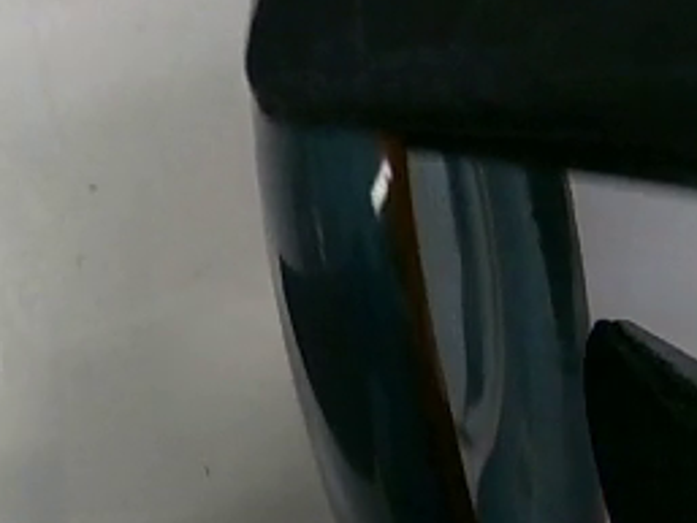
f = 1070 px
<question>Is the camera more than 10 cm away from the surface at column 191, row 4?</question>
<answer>yep</answer>
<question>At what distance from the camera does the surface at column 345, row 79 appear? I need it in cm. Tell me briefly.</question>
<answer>8.5 cm, roughly.</answer>
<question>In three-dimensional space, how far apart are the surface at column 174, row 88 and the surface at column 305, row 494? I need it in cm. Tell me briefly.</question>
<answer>About 8.3 cm apart.</answer>
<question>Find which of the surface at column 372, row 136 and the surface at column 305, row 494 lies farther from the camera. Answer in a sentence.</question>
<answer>That's the surface at column 305, row 494.</answer>
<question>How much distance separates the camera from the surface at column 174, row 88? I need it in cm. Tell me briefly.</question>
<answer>21.0 cm or so.</answer>
